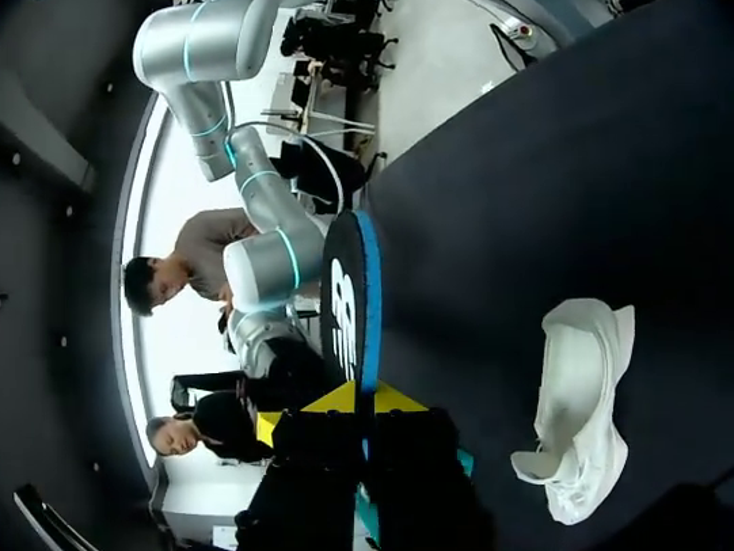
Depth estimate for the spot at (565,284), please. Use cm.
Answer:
30.0
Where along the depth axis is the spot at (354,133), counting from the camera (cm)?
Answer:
333.1
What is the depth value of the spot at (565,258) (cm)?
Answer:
30.1
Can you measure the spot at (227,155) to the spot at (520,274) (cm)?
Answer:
59.5
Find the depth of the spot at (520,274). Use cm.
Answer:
37.2
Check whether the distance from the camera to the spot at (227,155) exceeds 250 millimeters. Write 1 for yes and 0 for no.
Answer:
1
